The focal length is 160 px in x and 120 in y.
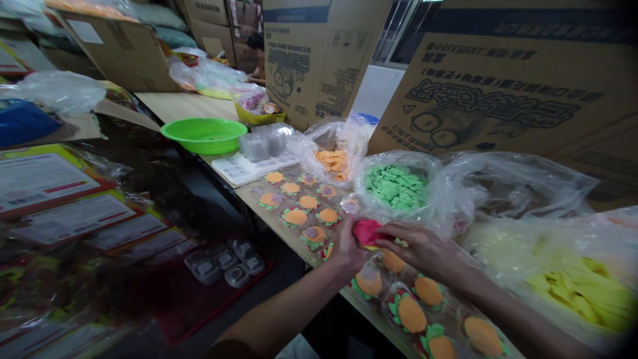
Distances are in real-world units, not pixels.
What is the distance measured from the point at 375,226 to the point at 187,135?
866 millimetres

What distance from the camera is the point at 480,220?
0.49 m

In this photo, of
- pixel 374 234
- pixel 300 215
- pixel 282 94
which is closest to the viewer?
pixel 374 234

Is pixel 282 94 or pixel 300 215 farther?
pixel 282 94

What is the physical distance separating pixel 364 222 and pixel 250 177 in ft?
1.39

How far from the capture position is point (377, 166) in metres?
0.66

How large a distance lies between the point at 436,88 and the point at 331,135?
359mm

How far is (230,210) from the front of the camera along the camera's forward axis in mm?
1140

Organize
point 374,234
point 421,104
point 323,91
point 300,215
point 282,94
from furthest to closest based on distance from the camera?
point 282,94 > point 323,91 > point 421,104 > point 300,215 > point 374,234

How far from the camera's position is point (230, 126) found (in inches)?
27.27

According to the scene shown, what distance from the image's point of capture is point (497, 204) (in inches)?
18.87

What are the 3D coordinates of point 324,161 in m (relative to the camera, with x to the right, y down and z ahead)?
(0.056, -0.109, 0.713)

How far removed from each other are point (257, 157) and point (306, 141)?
0.785 ft

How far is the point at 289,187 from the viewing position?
0.52 m

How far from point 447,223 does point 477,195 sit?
162 mm

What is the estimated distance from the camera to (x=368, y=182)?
57.6 cm

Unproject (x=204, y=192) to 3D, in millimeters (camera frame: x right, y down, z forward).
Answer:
(-890, 147, 1288)

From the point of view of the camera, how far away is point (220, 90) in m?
1.29

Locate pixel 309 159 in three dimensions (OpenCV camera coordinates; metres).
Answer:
(-0.007, -0.103, 0.613)

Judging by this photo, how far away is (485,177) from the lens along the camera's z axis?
20.31 inches

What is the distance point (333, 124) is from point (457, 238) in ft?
2.23

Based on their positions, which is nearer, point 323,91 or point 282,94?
point 323,91

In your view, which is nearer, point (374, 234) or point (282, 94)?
point (374, 234)
